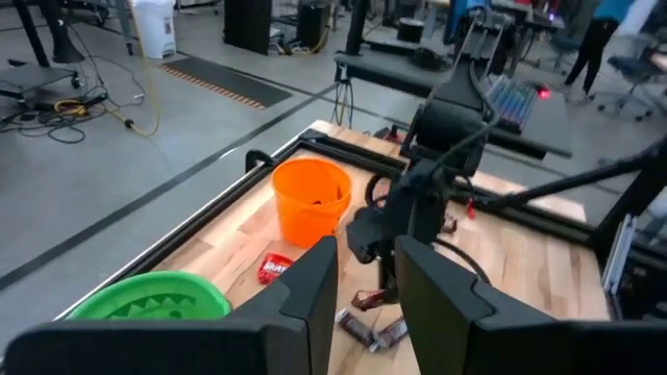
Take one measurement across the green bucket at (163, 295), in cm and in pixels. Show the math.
Physical size ≈ 13.5 cm
Edge pixels: (93, 295), (222, 295)
Size in pixels = 222 - 93 = 129 px
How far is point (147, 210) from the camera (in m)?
1.865
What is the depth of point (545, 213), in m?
0.778
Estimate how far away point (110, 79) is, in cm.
314.9
